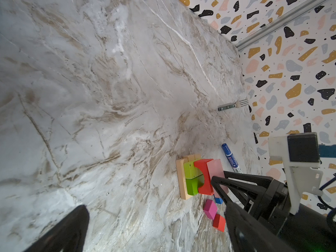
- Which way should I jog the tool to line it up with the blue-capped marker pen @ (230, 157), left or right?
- Right
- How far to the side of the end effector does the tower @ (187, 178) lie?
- 6.3 cm to the right
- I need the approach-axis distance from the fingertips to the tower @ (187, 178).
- Roughly 15.7 cm
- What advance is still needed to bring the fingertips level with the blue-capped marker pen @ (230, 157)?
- Roughly 29.7 cm
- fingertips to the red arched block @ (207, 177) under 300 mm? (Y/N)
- Y
